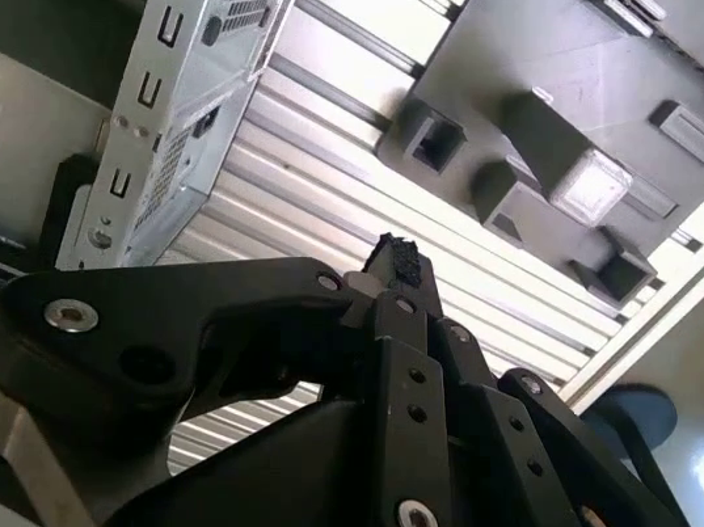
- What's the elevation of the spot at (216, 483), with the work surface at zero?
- 31.0 cm
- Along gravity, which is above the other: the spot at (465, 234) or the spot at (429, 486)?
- the spot at (429, 486)
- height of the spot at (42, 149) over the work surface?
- 15.4 cm
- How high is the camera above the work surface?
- 35.1 cm
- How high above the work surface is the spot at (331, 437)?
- 29.6 cm
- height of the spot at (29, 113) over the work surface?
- 15.4 cm
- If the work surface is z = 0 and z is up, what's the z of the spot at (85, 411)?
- 30.5 cm
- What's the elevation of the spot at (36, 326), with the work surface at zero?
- 29.8 cm
